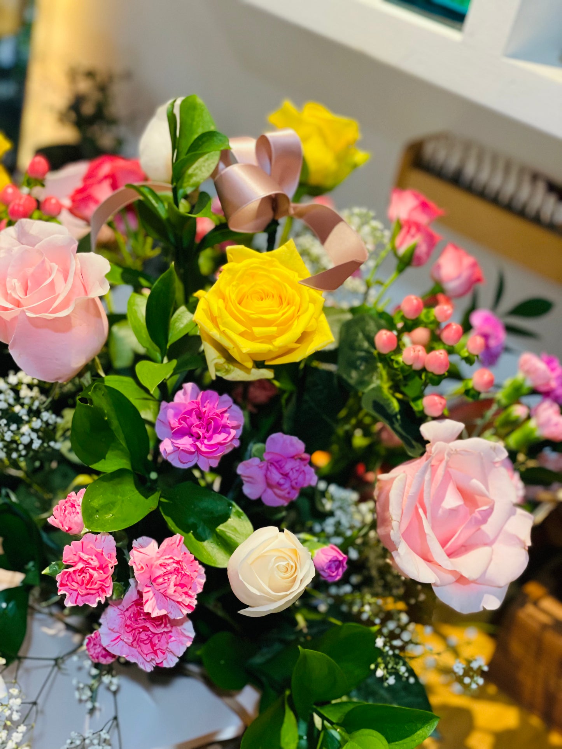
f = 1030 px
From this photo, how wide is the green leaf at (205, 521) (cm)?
About 3.3 centimeters, judging by the image.
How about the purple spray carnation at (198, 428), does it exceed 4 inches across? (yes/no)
No.
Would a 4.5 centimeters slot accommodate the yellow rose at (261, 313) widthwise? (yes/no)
No.
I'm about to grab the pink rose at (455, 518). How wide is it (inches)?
My estimate is 3.0 inches.
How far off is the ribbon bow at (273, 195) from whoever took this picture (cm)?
It's roughly 61.2 centimeters from the lens.
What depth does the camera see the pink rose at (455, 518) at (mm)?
About 554 millimeters.
